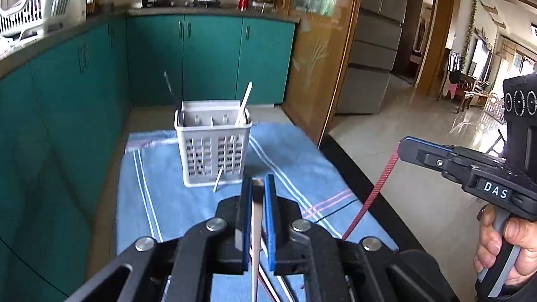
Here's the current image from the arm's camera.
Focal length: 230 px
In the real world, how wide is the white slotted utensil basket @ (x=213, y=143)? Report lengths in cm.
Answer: 13.5 cm, roughly.
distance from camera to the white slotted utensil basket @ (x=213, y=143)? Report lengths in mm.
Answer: It's about 426 mm away.
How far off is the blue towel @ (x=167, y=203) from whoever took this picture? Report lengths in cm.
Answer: I'd say 42.5 cm.
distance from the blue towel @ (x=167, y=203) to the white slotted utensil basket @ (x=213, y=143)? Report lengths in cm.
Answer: It comes to 16.1 cm.
